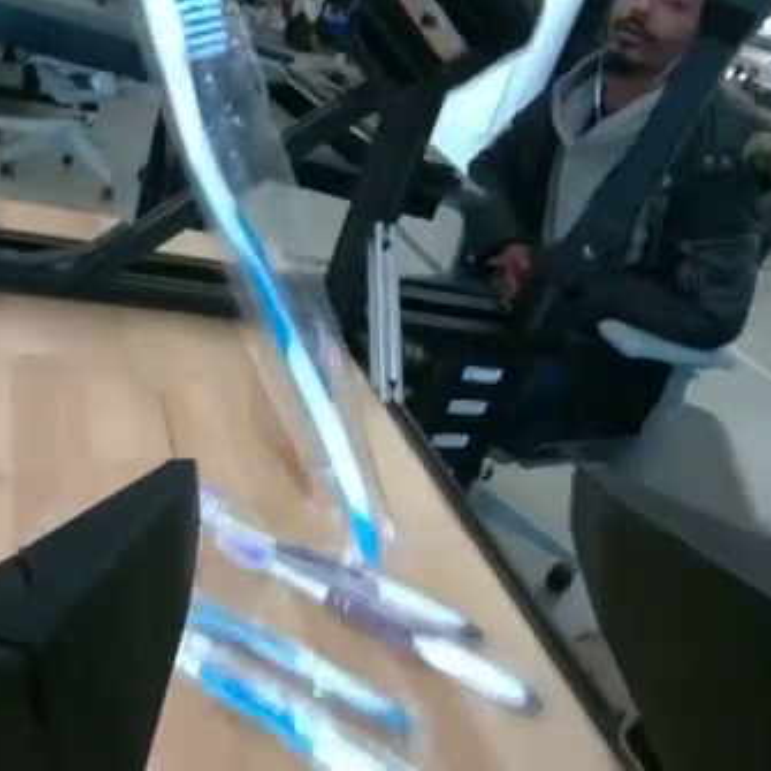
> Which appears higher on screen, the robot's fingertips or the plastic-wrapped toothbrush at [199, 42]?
the plastic-wrapped toothbrush at [199, 42]
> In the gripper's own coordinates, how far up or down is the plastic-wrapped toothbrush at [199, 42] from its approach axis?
up 6.7 cm
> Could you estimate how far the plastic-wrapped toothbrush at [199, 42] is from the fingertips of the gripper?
12.0 cm
